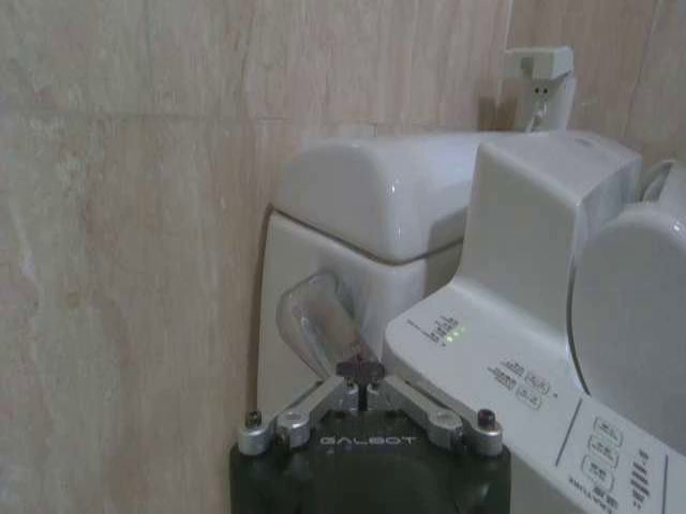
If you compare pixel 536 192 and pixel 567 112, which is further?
pixel 567 112

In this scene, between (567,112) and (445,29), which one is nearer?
(445,29)

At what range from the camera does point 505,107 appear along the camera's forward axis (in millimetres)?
798

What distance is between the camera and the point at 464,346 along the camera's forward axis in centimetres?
22.0

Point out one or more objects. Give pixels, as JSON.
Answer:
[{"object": "chrome flush lever", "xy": [313, 322]}]

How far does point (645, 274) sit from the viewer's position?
194 millimetres

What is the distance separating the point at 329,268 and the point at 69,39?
0.788 feet

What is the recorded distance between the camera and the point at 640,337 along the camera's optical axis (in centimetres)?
20.0

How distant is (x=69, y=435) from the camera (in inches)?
11.88

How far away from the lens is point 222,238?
0.39 meters

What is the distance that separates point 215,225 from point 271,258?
0.07m

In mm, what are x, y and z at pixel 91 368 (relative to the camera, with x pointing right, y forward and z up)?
(-227, 308, -71)

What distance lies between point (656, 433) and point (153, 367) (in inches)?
15.81

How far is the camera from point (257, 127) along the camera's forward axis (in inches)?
15.08

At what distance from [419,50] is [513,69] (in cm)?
30.5

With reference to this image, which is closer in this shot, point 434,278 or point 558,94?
point 434,278

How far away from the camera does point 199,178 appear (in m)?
0.36

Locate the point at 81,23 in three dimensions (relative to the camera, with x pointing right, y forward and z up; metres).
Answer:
(-0.199, 0.261, 0.135)
